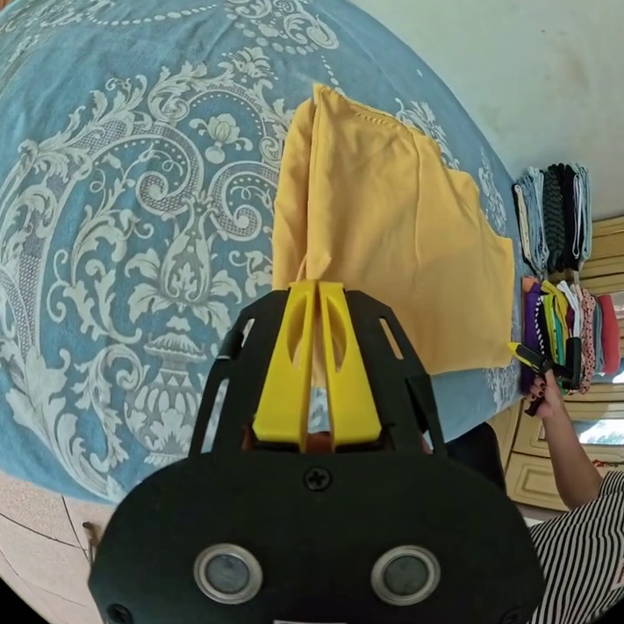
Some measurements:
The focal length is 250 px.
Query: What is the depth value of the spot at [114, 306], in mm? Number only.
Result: 146
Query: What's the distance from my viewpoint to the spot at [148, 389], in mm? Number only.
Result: 157
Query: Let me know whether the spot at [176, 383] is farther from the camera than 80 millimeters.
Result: yes
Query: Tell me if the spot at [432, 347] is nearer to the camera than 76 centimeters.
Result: yes
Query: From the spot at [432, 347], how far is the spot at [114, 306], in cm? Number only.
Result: 37.7
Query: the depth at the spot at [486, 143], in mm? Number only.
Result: 673
